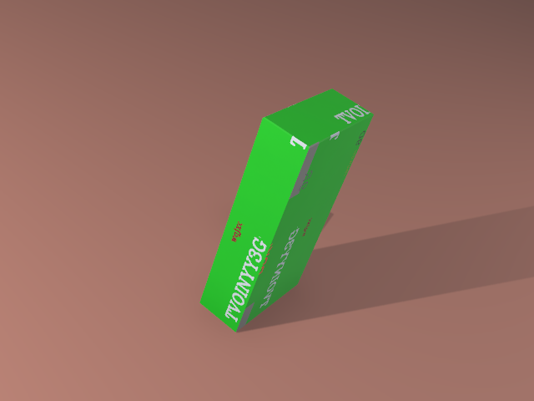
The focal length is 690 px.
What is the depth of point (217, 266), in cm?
53.2
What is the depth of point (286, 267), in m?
0.556
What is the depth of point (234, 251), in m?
0.516
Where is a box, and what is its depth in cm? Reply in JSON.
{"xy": [283, 204], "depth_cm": 47.2}
